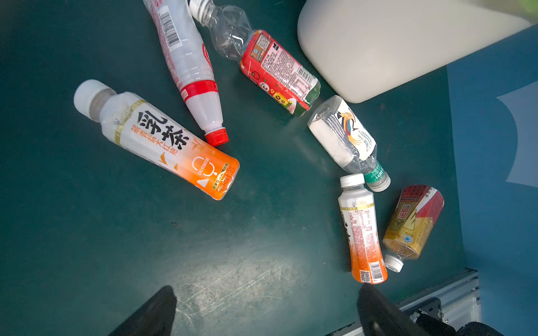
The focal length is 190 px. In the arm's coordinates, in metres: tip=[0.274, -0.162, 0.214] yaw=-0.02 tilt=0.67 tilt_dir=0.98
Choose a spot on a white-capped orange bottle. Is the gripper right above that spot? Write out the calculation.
White-capped orange bottle: pixel (356, 200)
Where the gripper would land: (211, 228)
Gap right in the picture ≈ 0.238 m
Gap up in the picture ≈ 0.036 m
Picture right, in the arm's axes = (cos(yaw), sin(yaw)) = (cos(-0.02), sin(-0.02)) = (1.000, -0.020)
Picture up, in the arm's axes = (-sin(yaw), cos(yaw)) = (0.020, 1.000)
Move = gap right · picture right + gap up · picture up = 0.238 · (1.000, -0.020) + 0.036 · (0.020, 1.000) = (0.239, 0.031) m
Target = tip + move = (0.274, -0.162) + (0.239, 0.031) = (0.513, -0.131) m
Distance to move = √(0.239² + 0.031²) = 0.241 m
Lined up (within 0.02 m)? 0.241 ≥ 0.02, so no
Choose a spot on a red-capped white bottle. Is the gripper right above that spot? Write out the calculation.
Red-capped white bottle: pixel (182, 43)
Where the gripper would land: (211, 228)
Gap right in the picture ≈ -0.045 m
Gap up in the picture ≈ 0.214 m
Picture right, in the arm's axes = (cos(yaw), sin(yaw)) = (cos(-0.02), sin(-0.02)) = (1.000, -0.020)
Picture up, in the arm's axes = (-sin(yaw), cos(yaw)) = (0.020, 1.000)
Move = gap right · picture right + gap up · picture up = -0.045 · (1.000, -0.020) + 0.214 · (0.020, 1.000) = (-0.041, 0.215) m
Target = tip + move = (0.274, -0.162) + (-0.041, 0.215) = (0.233, 0.053) m
Distance to move = √((-0.041)² + 0.215²) = 0.219 m
Lined up (within 0.02 m)? 0.219 ≥ 0.02, so no
